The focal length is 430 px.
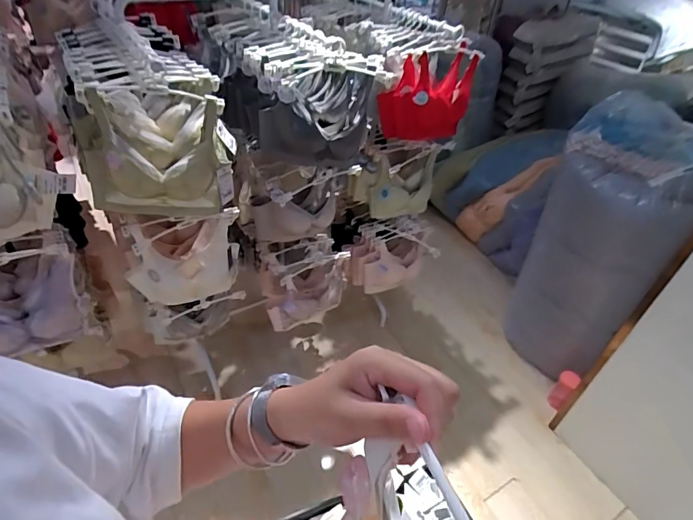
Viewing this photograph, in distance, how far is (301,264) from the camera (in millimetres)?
1403

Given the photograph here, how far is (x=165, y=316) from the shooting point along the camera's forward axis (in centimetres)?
124.5

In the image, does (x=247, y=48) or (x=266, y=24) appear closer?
(x=247, y=48)

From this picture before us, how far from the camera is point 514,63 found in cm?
244.4

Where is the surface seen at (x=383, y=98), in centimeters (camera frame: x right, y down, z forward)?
(10.1, -45.8, 119.7)

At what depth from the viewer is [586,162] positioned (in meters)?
1.43

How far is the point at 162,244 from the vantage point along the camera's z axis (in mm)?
1152

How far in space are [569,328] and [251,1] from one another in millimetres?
1555

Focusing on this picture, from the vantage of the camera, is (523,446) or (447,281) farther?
(447,281)

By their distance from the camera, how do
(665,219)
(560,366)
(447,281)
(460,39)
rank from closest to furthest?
(460,39), (665,219), (560,366), (447,281)

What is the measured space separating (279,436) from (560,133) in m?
2.30

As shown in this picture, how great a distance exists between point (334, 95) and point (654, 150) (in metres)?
1.08

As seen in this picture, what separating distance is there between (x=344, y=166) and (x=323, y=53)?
0.29m

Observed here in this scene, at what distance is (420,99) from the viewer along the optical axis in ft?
3.81

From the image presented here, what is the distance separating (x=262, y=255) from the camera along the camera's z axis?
1.45 metres

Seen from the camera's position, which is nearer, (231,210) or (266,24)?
(231,210)

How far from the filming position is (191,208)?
0.95 metres

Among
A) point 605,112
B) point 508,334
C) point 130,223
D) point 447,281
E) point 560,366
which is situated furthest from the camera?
point 447,281

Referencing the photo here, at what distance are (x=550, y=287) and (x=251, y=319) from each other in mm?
1252

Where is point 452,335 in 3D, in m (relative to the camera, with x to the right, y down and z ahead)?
(0.469, 0.333, 1.966)

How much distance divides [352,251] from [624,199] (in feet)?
2.92

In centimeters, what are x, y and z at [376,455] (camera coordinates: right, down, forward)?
(1.8, 12.1, 27.6)

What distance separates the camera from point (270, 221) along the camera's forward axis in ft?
4.36
